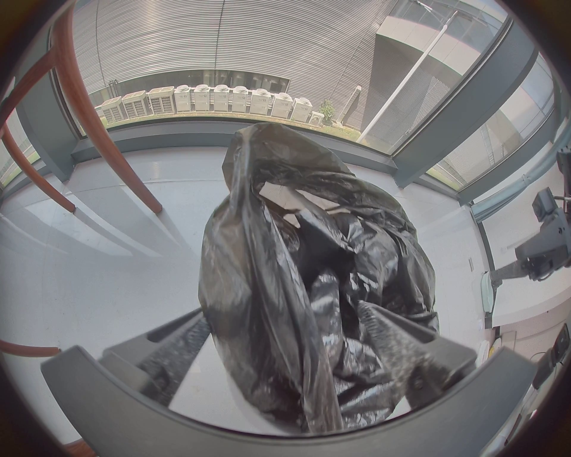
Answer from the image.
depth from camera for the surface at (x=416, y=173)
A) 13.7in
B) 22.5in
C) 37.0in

B)

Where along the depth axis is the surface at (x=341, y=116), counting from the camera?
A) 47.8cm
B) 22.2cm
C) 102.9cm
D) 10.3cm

A)

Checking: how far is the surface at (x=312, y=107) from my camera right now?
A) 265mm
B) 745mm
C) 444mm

C)

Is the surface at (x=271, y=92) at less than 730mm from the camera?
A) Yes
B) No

A)

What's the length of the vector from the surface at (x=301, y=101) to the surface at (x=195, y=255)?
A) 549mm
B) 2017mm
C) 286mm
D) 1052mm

A)

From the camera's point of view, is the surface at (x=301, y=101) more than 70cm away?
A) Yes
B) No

B)

